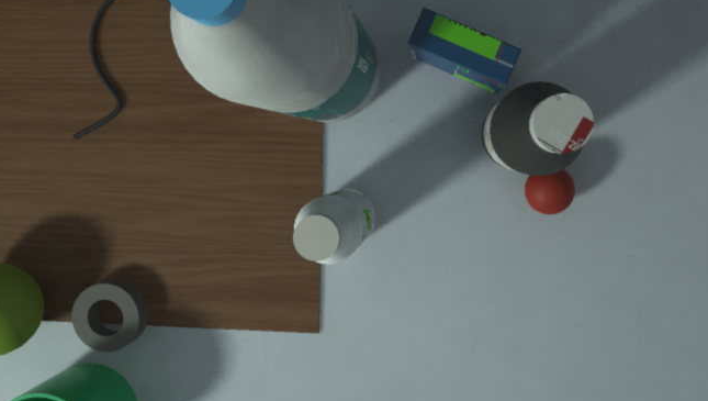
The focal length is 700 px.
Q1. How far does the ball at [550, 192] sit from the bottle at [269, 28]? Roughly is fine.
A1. roughly 12 in

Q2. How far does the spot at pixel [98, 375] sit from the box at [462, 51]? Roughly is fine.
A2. roughly 16 in

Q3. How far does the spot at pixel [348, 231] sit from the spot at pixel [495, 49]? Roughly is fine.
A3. roughly 7 in

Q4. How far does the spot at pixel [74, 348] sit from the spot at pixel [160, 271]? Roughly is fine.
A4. roughly 4 in

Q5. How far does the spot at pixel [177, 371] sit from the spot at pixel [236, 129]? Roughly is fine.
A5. roughly 9 in

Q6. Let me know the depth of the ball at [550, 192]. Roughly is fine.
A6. roughly 21 in

